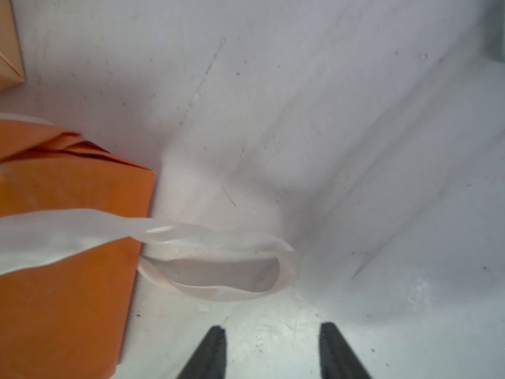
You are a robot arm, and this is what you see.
to reach the orange box seen at (30,329) do the jaws go right?
A. Yes
B. No

B

